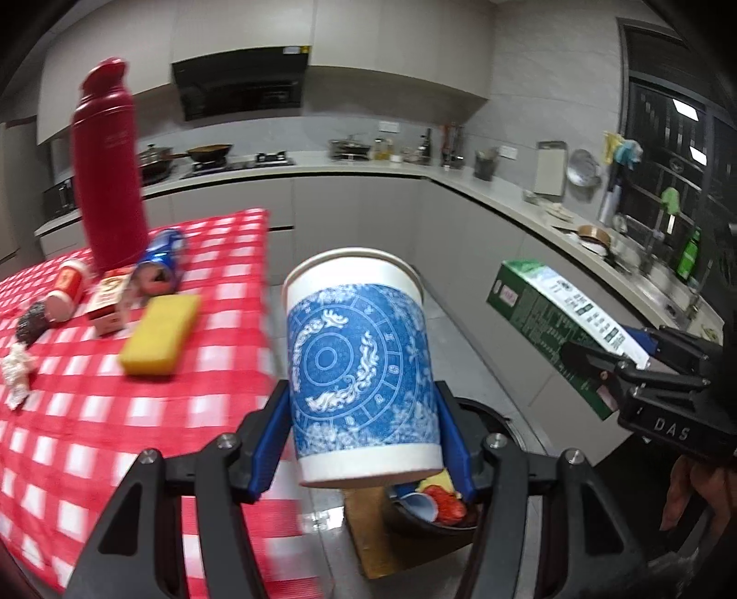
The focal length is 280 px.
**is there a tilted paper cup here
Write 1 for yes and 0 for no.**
1

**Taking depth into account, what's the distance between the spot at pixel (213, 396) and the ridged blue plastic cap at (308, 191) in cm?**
ridged blue plastic cap not visible

